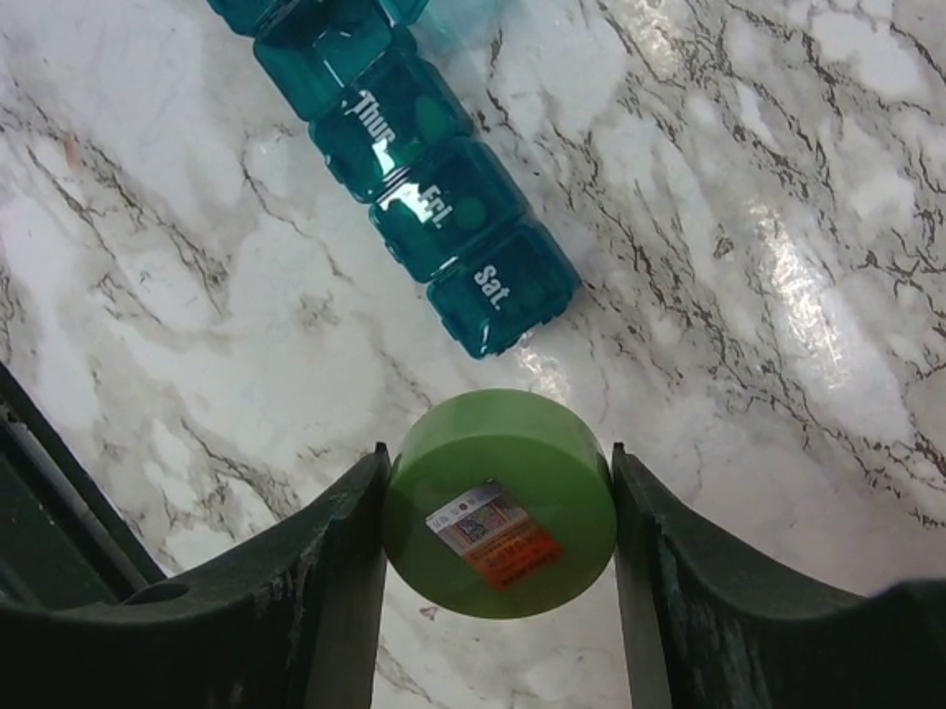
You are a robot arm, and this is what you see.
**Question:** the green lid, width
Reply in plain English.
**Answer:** My estimate is 0.043 meters.

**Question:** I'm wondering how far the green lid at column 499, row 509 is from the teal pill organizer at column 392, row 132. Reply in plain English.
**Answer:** I get 0.116 meters.

